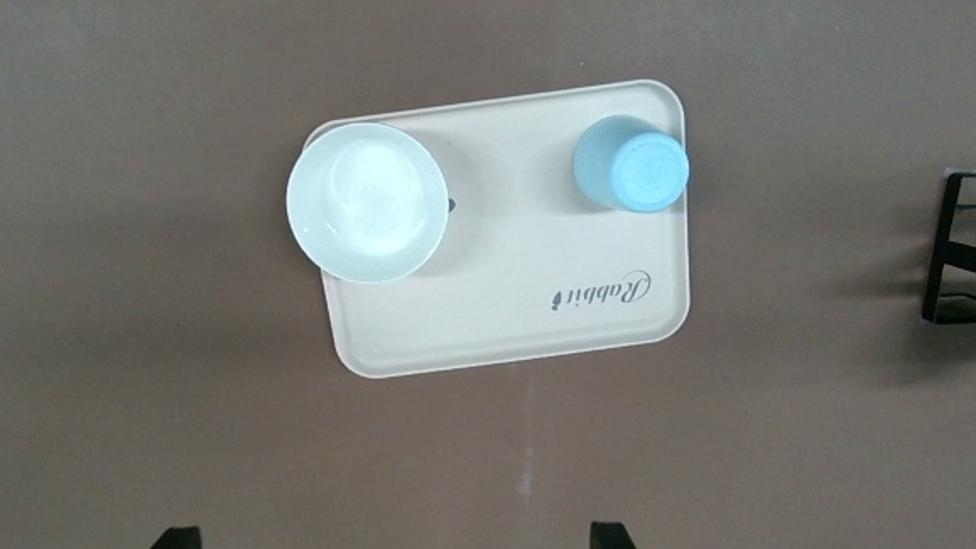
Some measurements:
Operator: To back the gripper away from the white bowl @ <365, 193> along the image's horizontal axis, should it move left or right?
A. left B. right
Robot: B.
Operator: Which side of the frame must the light blue cup be shifted toward so it is in line with the gripper?
A. left B. right
Robot: A.
Operator: The gripper should steer clear of the light blue cup. Does that mean moving down or up in the image?
A. up B. down
Robot: B.
